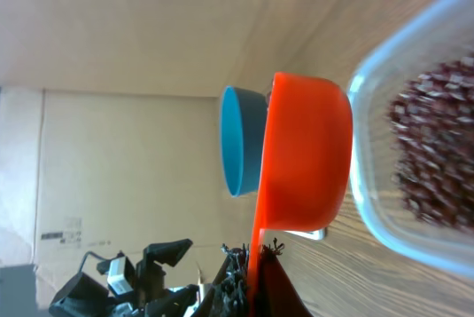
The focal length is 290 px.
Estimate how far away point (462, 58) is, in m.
0.15
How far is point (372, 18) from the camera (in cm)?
27.2
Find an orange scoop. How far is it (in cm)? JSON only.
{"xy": [295, 182], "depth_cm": 8.9}
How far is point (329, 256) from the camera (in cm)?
37.2
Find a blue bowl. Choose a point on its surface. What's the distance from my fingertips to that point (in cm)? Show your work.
Where the fingertips would meet: pixel (258, 264), depth: about 9.5 cm
Blue bowl: pixel (244, 105), depth: about 37.3 cm
Ahead = object depth - fingertip depth = 37.3 - 9.5 = 27.8 cm
Right of the fingertips: about -1.8 cm
Down from the fingertips: about -10.4 cm
Total distance = sqrt(ahead^2 + right^2 + down^2) = sqrt(27.8^2 + (-1.8)^2 + (-10.4)^2) = 29.7 cm
